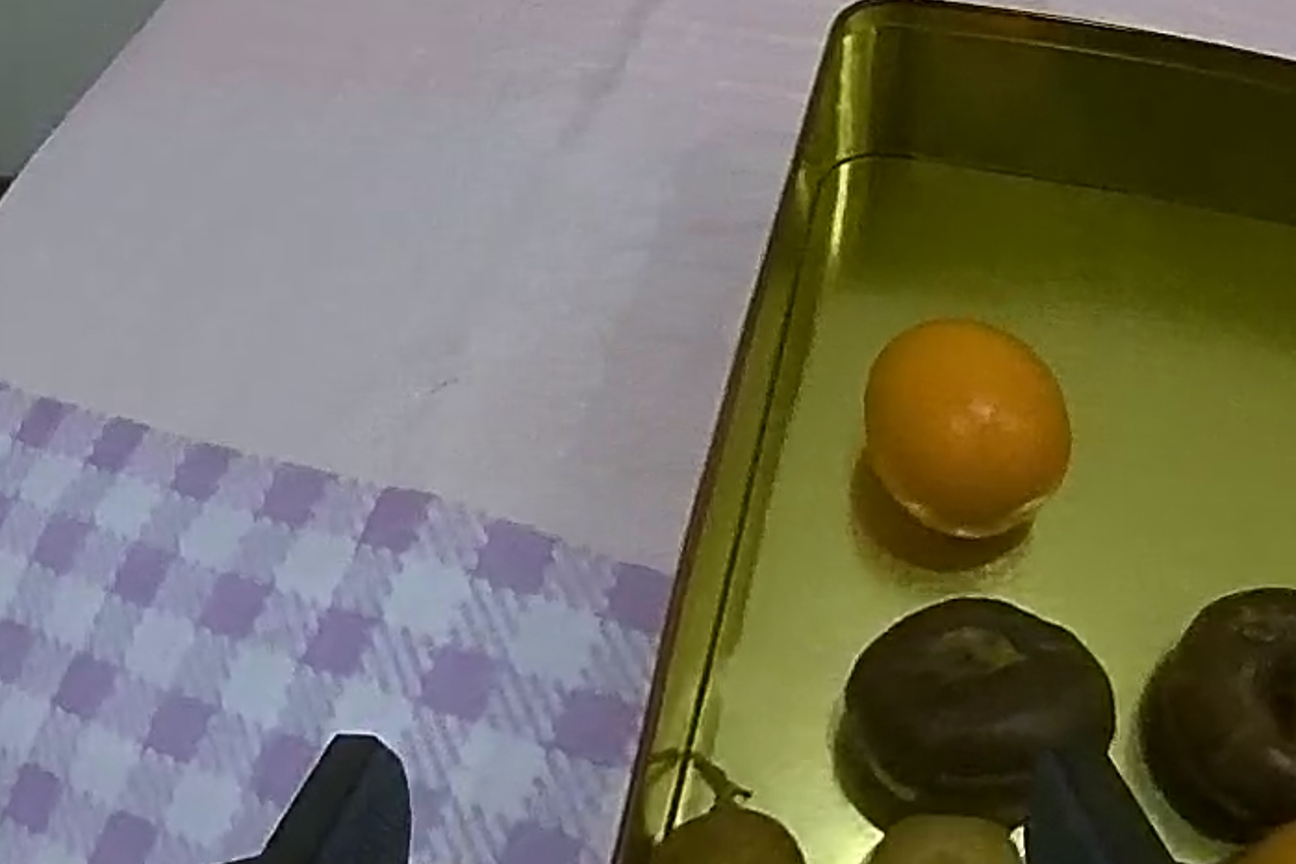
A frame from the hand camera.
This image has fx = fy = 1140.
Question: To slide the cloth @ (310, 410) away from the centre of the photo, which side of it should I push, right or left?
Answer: right

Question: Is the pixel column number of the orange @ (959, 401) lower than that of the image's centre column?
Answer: no

